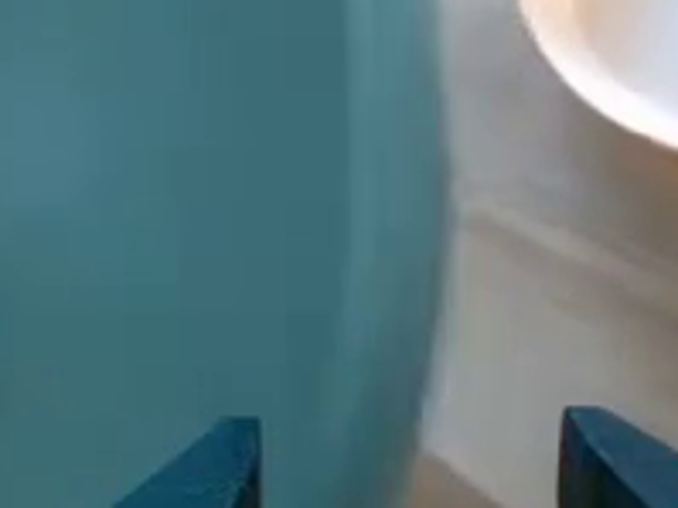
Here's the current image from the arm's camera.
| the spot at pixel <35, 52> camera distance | 212 mm |
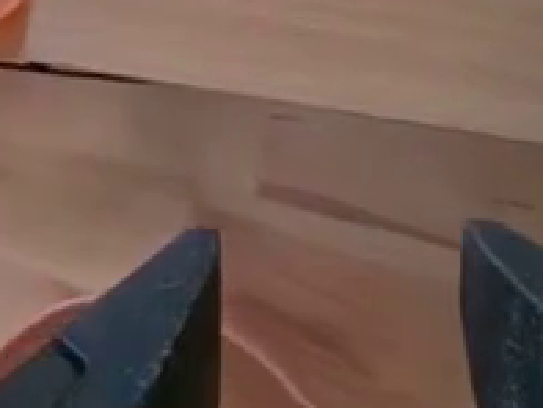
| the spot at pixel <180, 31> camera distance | 216 mm |
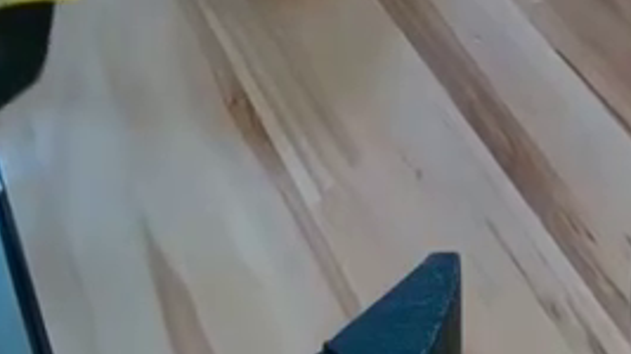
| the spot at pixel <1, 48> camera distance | 231 mm |
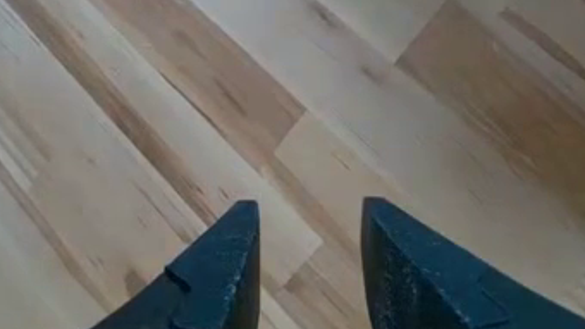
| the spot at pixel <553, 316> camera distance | 66 mm |
